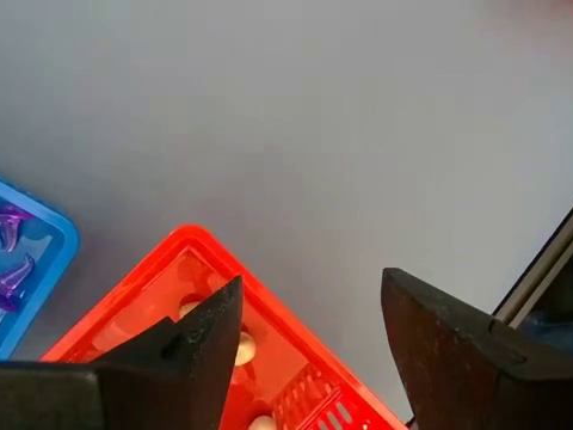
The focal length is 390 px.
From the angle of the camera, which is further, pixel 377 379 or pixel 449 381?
pixel 377 379

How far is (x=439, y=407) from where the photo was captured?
0.07 metres

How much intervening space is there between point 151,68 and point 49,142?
0.192ft

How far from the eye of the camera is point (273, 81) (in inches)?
7.75

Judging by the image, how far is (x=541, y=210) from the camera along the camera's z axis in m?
0.26

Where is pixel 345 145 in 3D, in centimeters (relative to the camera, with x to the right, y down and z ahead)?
(3.2, -3.8, 21.3)

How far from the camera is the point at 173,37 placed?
0.18 metres

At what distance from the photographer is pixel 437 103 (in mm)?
224

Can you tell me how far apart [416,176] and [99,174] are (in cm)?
17.1

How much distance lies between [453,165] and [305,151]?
93 millimetres

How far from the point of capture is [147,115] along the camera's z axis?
0.601ft

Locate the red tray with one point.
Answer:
(195,277)

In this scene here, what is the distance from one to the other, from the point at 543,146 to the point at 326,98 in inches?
5.86

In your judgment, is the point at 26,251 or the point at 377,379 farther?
the point at 377,379

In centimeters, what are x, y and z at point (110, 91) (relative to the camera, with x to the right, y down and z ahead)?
(-8.3, -5.8, 17.7)

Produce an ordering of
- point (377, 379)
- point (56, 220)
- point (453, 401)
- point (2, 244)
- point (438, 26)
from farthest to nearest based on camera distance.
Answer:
point (377, 379)
point (438, 26)
point (2, 244)
point (56, 220)
point (453, 401)

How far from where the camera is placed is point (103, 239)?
187 mm

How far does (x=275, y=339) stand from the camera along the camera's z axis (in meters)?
0.21
